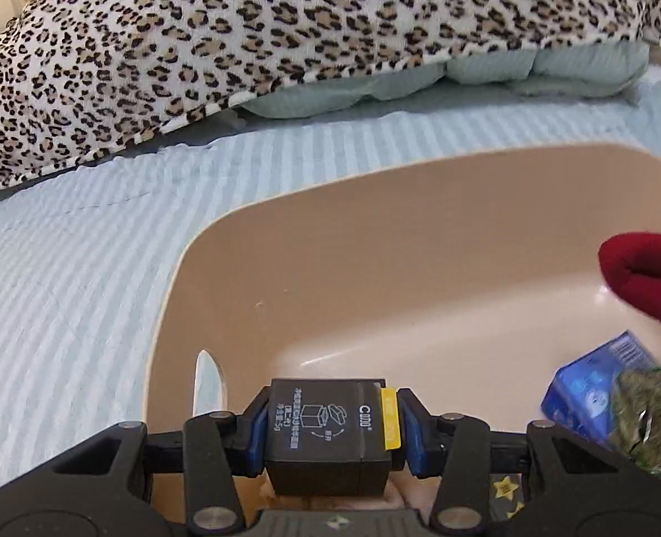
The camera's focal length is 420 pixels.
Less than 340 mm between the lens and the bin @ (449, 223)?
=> yes
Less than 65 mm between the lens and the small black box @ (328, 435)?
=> no
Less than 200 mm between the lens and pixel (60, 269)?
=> no
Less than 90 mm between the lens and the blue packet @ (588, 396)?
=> no
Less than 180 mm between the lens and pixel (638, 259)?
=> yes
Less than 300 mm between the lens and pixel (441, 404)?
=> yes
